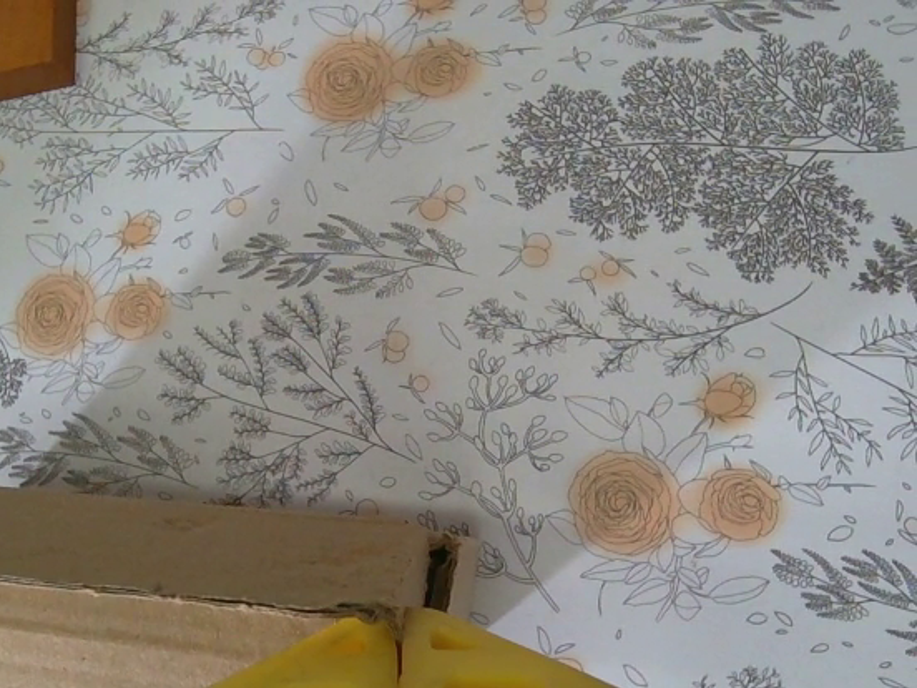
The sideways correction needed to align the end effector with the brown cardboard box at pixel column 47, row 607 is 6.0 centimeters to the left.
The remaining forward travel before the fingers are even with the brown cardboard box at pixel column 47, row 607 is 1.7 centimeters.
